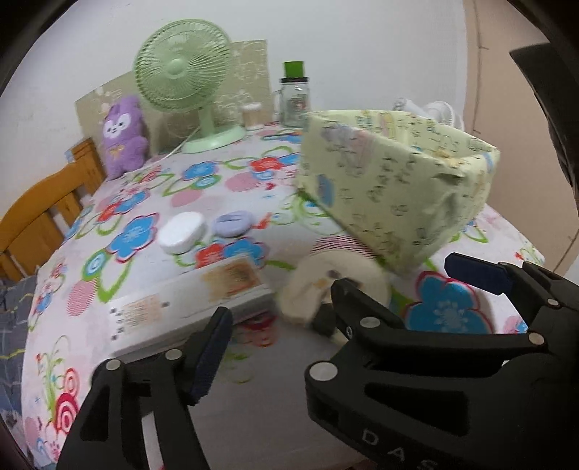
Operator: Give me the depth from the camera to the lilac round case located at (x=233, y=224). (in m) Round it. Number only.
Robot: 0.21
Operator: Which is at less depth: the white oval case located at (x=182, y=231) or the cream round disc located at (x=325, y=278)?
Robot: cream round disc
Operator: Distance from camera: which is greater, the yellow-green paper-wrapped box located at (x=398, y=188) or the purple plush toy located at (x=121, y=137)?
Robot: purple plush toy
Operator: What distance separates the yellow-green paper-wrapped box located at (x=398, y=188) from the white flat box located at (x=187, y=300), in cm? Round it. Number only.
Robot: 15
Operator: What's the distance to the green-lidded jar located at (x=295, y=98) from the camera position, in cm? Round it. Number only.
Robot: 46
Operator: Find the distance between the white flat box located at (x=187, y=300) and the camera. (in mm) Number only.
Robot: 130
